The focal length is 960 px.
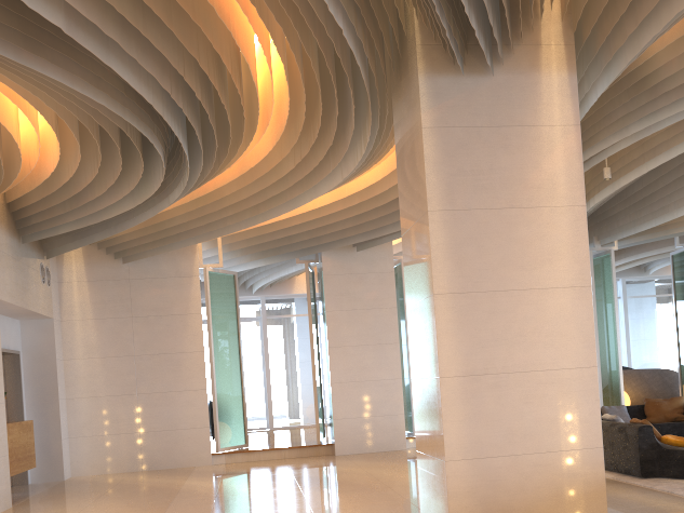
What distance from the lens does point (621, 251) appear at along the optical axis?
20.9 metres

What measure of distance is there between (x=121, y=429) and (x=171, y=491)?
417 cm

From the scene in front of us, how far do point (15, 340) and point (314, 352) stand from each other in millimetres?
4882

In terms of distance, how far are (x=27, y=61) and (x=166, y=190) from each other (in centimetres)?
497

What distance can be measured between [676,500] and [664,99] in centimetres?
364

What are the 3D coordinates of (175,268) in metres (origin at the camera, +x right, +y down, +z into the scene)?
(-2.81, 0.23, 16.81)

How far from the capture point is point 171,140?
10.8 m

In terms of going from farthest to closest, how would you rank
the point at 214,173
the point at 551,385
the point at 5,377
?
the point at 5,377 > the point at 214,173 > the point at 551,385

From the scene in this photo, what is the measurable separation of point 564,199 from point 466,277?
993 millimetres

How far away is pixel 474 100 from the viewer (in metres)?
7.36

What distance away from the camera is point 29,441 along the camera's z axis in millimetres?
13452

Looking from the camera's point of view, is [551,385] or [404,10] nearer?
[551,385]

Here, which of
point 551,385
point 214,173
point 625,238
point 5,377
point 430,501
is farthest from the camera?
point 625,238

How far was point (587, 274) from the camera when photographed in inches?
286

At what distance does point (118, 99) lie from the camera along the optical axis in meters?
7.96

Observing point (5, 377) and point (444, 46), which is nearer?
point (444, 46)

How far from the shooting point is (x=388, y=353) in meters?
16.7

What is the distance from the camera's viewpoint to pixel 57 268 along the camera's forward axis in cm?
1663

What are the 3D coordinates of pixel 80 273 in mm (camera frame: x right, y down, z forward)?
(-4331, 321, 16646)

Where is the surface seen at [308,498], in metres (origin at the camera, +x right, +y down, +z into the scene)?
(-0.38, 2.68, 10.54)

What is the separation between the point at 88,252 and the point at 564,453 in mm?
11407

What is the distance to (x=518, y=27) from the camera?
747 centimetres

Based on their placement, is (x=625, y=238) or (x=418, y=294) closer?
(x=418, y=294)
